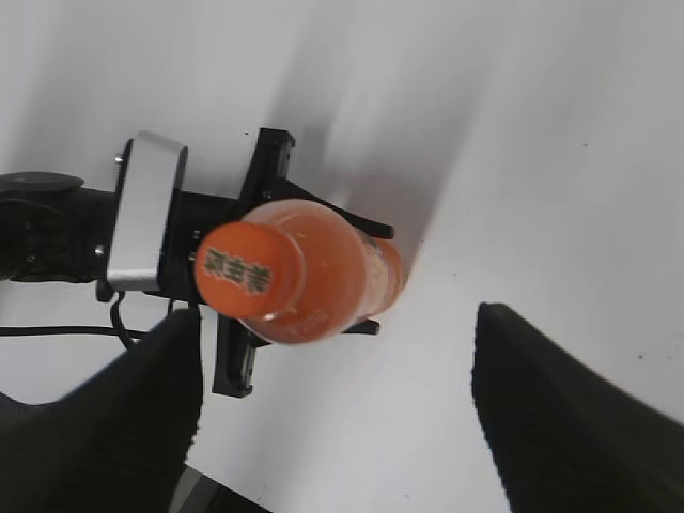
Q: Not the pixel distance, the real one: how far is the point at (215, 173) from the point at (499, 49)? Answer in metres. No need to be exact. Number only.
A: 0.23
Q: What is the distance between the point at (552, 17) and the point at (103, 35), measured point to point? Answer in metres. No need to be exact. Number only.
A: 0.35
Q: Let me know the depth of the point at (215, 173). Answer in metres. No need to be exact. Number only.
A: 0.42
